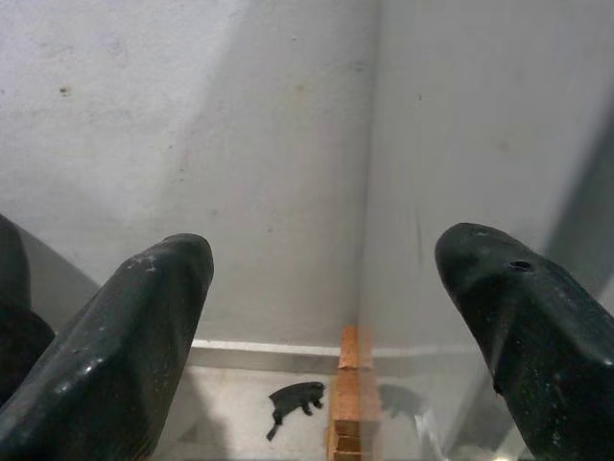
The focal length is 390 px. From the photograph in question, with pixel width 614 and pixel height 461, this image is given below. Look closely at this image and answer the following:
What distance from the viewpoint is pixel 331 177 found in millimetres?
587

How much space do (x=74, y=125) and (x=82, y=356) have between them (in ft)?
2.09

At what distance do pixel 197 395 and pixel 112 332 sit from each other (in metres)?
0.97

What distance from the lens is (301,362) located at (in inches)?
34.77

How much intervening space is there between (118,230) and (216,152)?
260 millimetres

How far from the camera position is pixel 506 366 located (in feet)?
0.25

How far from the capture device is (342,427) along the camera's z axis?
2.207 feet

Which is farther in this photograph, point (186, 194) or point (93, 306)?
point (186, 194)

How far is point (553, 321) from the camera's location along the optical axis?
64 millimetres

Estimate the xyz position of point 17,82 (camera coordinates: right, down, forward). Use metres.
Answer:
(-0.406, -0.211, 0.546)

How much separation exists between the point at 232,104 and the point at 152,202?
234mm

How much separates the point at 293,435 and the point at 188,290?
86.1cm

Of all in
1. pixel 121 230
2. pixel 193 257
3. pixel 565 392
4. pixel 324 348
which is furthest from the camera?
pixel 324 348

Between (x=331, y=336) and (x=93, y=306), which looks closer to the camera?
(x=93, y=306)

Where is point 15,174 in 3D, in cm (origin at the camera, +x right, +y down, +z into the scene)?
(-48.2, -9.6, 64.3)

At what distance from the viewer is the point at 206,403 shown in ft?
2.96

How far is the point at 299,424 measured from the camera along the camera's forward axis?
2.789 feet

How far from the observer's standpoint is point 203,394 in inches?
36.30

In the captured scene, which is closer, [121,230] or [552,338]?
[552,338]

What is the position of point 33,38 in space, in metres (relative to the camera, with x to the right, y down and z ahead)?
(-0.357, -0.252, 0.508)

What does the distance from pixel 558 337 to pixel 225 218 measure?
62.2 cm

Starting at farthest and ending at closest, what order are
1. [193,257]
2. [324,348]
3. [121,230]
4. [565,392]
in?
[324,348] → [121,230] → [193,257] → [565,392]

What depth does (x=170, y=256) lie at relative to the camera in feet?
0.26
